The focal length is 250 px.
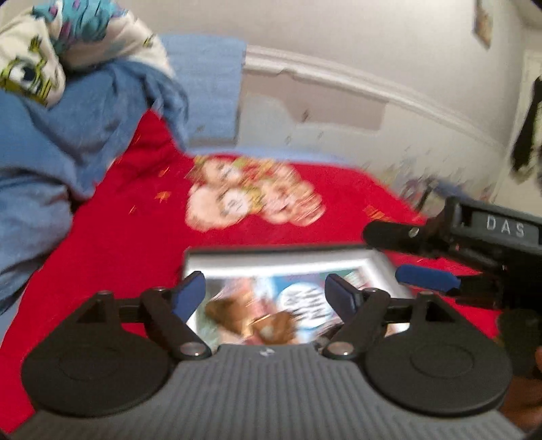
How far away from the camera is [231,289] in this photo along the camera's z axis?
32.0 centimetres

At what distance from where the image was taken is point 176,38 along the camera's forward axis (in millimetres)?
677

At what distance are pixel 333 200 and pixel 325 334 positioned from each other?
1.224 ft

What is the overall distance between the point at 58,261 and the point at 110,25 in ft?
1.673

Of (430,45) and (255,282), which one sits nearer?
(255,282)

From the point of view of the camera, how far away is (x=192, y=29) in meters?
0.680

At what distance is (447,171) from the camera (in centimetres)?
147.3

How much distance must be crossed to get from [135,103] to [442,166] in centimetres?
178.4

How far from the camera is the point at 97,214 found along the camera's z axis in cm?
38.9

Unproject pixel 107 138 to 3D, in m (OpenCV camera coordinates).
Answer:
(-0.376, -0.182, 0.488)

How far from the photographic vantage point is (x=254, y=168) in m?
0.655

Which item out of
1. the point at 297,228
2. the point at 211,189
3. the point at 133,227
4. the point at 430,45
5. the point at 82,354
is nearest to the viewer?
the point at 82,354

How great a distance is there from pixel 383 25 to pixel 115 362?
1.327m

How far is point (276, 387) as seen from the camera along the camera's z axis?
4.7 cm

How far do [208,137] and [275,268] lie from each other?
704 mm

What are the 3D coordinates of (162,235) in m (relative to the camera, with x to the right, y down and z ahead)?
(-0.174, 0.032, 0.393)

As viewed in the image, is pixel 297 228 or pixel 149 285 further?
pixel 297 228

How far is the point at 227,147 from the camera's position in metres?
0.951

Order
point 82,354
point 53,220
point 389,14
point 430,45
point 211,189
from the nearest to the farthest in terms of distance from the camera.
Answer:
point 82,354
point 53,220
point 211,189
point 389,14
point 430,45

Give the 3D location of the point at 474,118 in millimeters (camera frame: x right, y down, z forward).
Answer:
(1513, -717, 1287)

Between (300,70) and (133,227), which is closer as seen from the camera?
(133,227)

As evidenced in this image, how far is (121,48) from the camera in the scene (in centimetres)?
45.8

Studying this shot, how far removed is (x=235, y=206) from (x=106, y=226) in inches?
9.97
